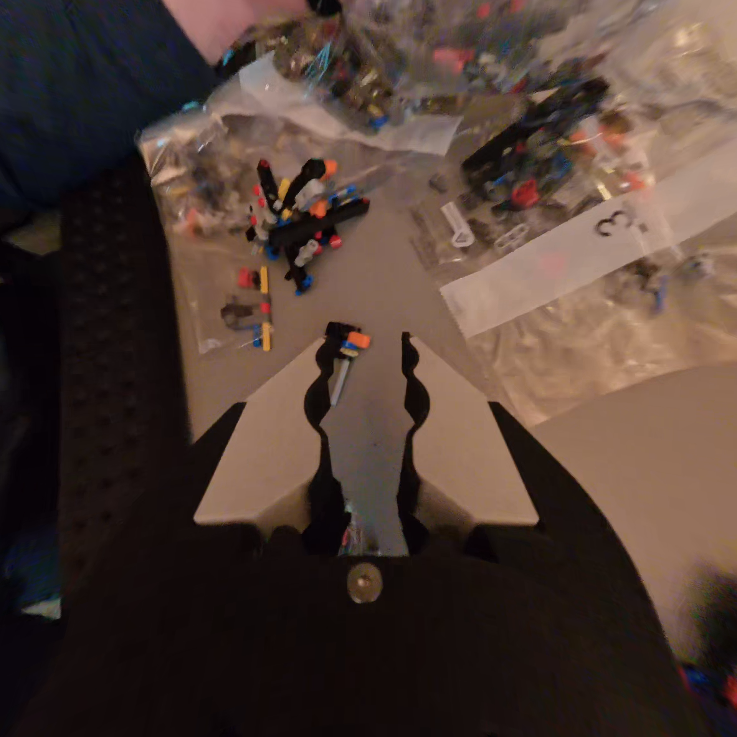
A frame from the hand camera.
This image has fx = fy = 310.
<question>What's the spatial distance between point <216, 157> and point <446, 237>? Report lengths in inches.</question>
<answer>8.1</answer>
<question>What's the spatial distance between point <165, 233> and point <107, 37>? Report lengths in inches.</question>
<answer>5.0</answer>
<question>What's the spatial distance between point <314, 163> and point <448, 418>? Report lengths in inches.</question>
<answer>6.6</answer>
